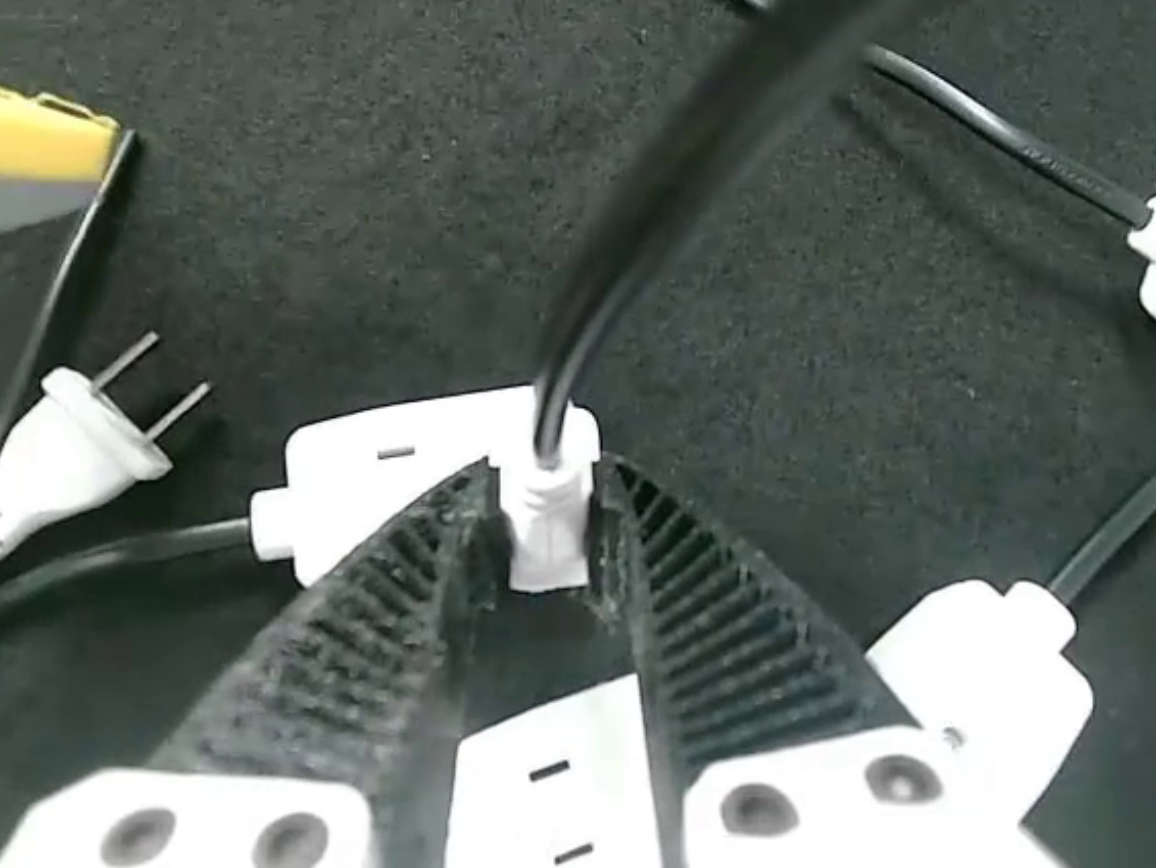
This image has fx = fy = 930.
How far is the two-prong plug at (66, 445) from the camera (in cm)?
16.0
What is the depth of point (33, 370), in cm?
17.5
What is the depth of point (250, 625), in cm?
16.1
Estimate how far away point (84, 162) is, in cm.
13.6
